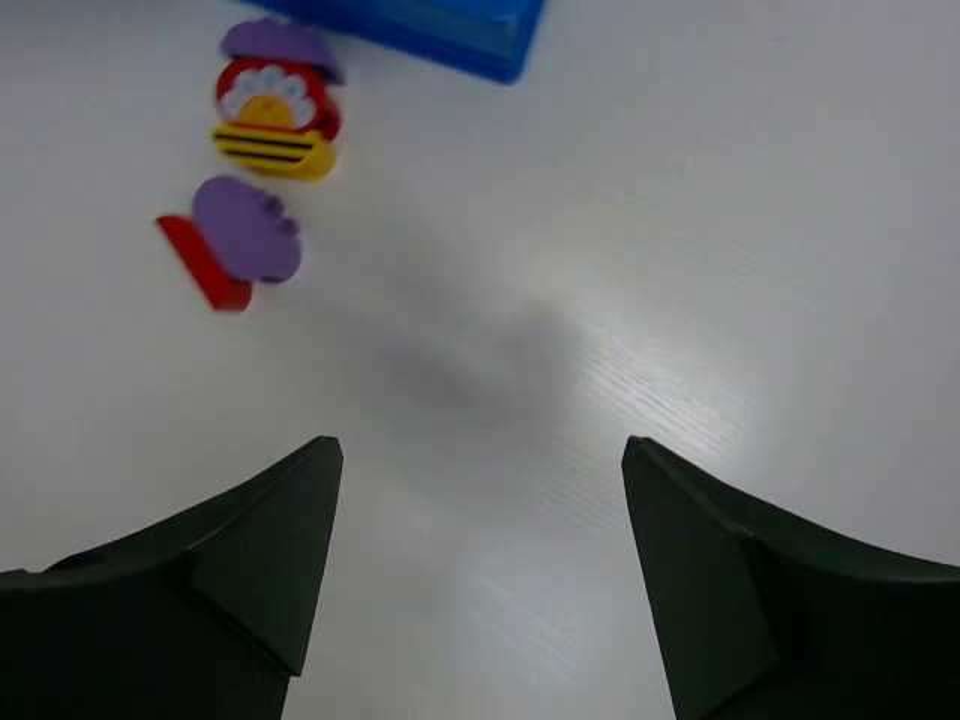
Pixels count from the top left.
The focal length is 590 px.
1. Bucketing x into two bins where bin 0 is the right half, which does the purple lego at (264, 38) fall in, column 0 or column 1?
column 1
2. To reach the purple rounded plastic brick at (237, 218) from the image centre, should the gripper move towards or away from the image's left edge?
towards
